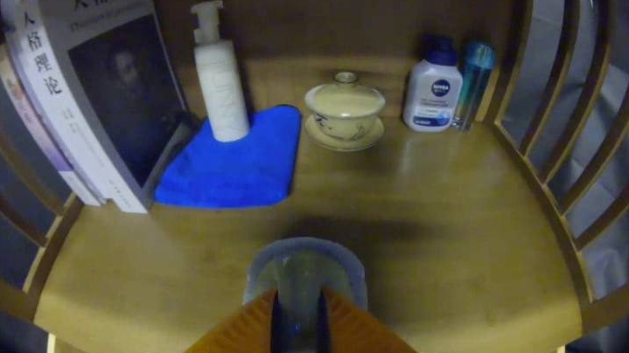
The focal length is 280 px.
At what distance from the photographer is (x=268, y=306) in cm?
12.0

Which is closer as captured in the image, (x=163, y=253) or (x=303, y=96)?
(x=163, y=253)

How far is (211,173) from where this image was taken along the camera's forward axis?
0.845 ft

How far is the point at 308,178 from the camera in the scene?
0.278 m

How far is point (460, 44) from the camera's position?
0.264 metres

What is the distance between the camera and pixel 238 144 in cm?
29.7

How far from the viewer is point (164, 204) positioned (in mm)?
255

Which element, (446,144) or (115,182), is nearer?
(115,182)

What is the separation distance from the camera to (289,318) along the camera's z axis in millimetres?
122

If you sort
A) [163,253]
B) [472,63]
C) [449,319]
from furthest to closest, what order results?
1. [472,63]
2. [163,253]
3. [449,319]

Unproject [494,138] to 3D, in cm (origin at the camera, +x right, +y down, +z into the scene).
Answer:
(24.7, -6.0, 32.5)

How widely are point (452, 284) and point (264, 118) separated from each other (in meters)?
0.283

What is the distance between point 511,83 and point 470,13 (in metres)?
0.113

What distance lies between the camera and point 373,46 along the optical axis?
0.279 metres

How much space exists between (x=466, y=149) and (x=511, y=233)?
0.137 m

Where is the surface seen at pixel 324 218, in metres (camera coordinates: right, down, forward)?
(0.009, 0.042, 0.241)

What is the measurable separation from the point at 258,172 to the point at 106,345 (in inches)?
9.22

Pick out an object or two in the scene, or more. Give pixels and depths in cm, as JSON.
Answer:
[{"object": "wooden table", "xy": [435, 245], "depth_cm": 21.4}, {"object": "pump bottle", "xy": [219, 80], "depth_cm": 26.2}, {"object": "lidded teacup", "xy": [344, 112], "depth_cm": 26.2}, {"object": "blue cloth", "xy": [238, 164], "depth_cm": 26.6}]
